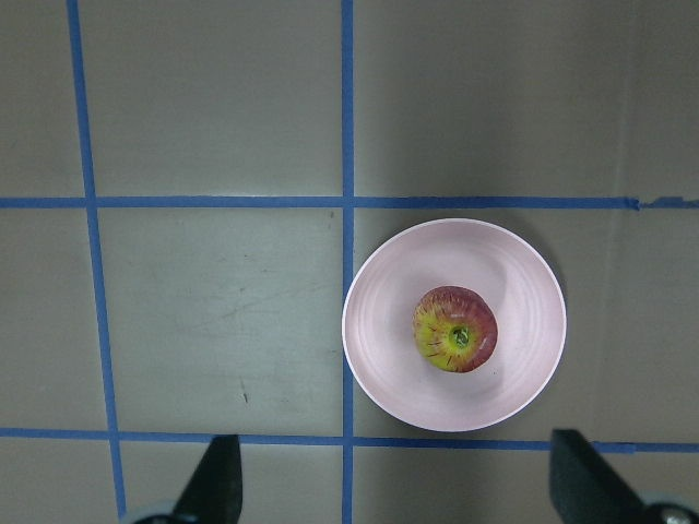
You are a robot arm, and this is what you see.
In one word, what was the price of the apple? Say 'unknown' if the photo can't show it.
Unknown

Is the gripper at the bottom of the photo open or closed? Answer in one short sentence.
The gripper is open.

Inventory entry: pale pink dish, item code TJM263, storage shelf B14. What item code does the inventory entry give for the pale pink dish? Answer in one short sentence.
The item code is TJM263.

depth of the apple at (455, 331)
40.6 centimetres

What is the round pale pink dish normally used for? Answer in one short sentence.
It is normally used for holding or serving food.

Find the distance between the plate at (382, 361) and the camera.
48.3 centimetres

